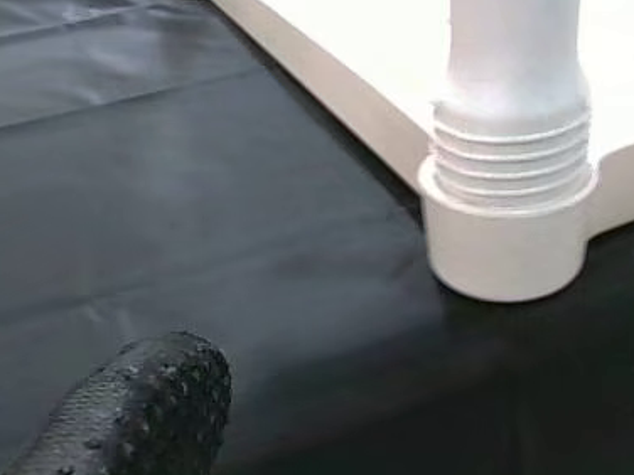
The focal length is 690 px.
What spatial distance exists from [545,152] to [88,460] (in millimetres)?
137

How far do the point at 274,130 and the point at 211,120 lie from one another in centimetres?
3.7

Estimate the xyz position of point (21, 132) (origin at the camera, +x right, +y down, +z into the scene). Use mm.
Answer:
(-146, -52, 360)

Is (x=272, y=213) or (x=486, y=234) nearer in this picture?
(x=486, y=234)

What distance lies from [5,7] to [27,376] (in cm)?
48.9

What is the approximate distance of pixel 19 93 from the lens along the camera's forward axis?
41.2 cm

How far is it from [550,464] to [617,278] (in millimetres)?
58

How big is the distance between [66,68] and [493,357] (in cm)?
35.8

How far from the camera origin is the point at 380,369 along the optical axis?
17.8cm

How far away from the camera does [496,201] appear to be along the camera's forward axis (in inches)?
6.94

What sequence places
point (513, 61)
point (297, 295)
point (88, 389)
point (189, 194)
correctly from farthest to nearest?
1. point (189, 194)
2. point (297, 295)
3. point (513, 61)
4. point (88, 389)

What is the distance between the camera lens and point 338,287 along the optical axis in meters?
0.209

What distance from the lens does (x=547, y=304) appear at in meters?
0.186

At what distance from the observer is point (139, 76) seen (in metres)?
0.407

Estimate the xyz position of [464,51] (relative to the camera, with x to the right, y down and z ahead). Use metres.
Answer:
(0.036, -0.045, 0.167)

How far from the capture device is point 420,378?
0.176 meters

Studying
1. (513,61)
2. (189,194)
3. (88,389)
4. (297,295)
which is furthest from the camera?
(189,194)

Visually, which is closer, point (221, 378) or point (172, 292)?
point (221, 378)

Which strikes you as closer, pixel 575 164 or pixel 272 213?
pixel 575 164

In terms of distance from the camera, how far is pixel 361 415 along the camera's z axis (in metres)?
0.173

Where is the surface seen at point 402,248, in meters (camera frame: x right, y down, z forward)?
(0.028, 0.004, 0.220)

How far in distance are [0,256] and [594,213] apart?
205 mm

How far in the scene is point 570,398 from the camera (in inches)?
7.23
